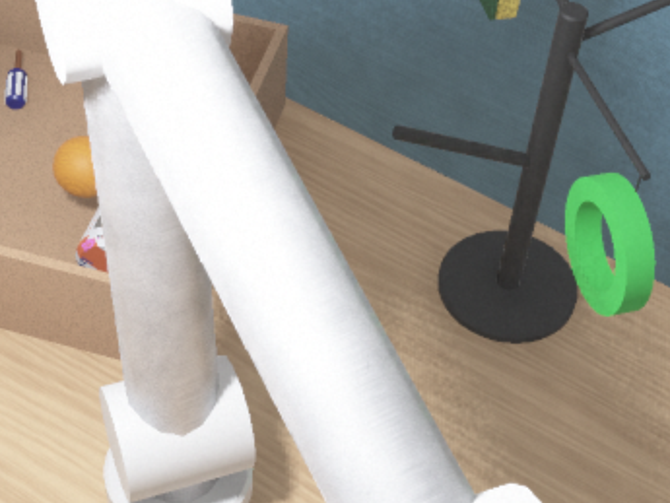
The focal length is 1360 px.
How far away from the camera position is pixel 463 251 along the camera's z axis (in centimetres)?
143.6

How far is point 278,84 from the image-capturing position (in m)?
1.520

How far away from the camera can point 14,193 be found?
146.8cm

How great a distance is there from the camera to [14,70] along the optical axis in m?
1.560

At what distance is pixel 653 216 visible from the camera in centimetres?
177.6

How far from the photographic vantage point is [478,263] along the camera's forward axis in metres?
1.427

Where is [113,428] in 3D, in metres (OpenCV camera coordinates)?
(-0.184, 0.147, 1.131)

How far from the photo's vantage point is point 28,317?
4.348 feet

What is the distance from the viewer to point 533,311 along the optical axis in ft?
4.557

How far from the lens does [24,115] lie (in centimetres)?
154.6
